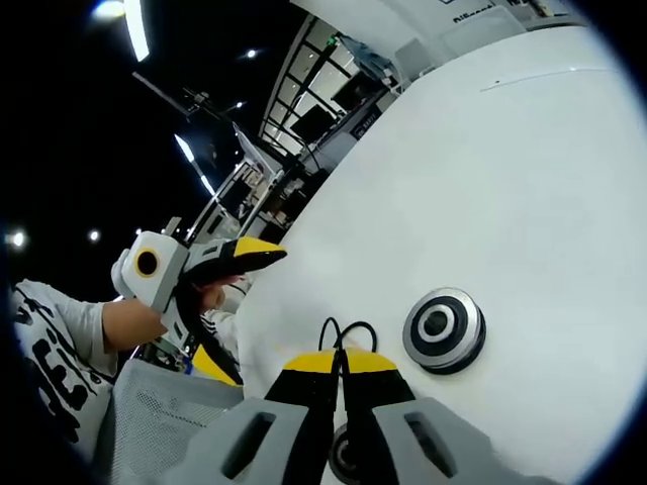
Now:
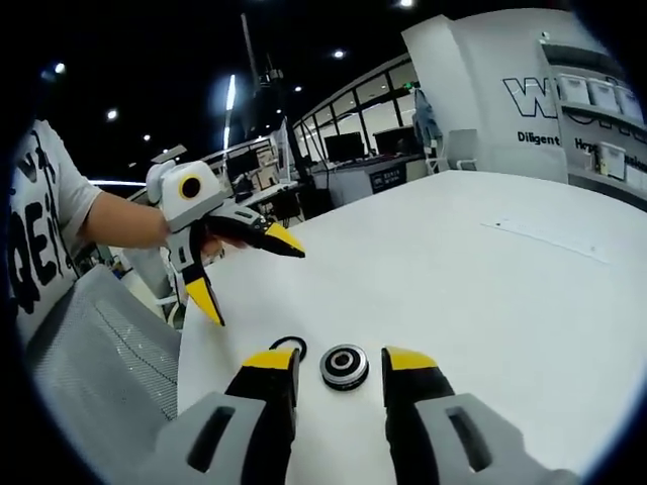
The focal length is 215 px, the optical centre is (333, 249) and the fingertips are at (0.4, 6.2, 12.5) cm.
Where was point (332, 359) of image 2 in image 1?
[416, 328]
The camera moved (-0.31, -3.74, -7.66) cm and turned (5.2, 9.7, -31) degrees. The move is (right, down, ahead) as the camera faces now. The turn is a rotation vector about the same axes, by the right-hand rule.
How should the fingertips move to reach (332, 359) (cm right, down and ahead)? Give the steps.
Match in image 1: (416, 328)
Lens distortion: too large to triangulate
Estimated depth ≈ 17.3 cm
Right of the camera ≈ -0.1 cm
Down from the camera ≈ 9.7 cm
Offset = (right, down, depth) - fingertips = (-0.1, 9.7, 17.3) - (0.4, 6.2, 12.5) = (-0.5, 3.5, 4.8) cm
Between the fingers? no
